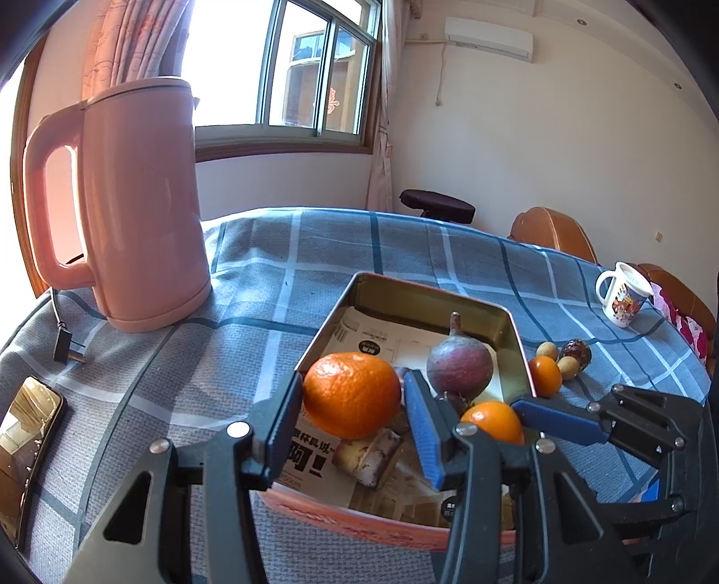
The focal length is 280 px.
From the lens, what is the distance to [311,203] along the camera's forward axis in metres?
1.638

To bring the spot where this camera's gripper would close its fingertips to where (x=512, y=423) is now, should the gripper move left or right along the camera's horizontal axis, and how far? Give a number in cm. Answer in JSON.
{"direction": "right", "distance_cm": 7.7}

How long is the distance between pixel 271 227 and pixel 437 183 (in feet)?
7.627

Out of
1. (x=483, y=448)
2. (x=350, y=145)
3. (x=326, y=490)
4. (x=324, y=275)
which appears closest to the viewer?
(x=483, y=448)

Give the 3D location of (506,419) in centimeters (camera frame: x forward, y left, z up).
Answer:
(10.8, -7.3, -5.3)

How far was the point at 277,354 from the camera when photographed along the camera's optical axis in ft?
0.694

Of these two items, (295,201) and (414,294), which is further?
(295,201)

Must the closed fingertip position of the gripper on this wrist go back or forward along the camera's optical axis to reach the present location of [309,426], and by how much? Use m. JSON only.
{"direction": "forward", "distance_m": 0.026}

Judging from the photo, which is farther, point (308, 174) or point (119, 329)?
point (308, 174)

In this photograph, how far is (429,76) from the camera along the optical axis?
1734 mm

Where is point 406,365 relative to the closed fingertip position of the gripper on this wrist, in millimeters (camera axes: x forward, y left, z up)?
(90, -46, -13)

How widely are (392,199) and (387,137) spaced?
60.9 cm

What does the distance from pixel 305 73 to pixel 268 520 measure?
1.880m

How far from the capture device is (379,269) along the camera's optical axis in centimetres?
32.9

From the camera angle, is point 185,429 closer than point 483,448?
No

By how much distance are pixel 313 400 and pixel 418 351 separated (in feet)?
0.481

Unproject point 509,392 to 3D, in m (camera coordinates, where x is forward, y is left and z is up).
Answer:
(0.182, -0.124, -0.067)

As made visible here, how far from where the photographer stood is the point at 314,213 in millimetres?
355

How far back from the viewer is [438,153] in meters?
2.088

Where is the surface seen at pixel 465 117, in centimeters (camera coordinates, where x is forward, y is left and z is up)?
(181.7, -99.2, 164.7)

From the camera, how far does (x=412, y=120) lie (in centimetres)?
202.1

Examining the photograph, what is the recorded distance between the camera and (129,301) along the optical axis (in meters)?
0.194

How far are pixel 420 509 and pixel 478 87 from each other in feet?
8.923

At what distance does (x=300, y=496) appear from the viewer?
8.8cm

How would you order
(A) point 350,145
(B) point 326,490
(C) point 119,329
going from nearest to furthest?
(B) point 326,490 → (C) point 119,329 → (A) point 350,145

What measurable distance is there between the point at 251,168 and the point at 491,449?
134.0 centimetres

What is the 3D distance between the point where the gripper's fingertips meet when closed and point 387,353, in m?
0.102
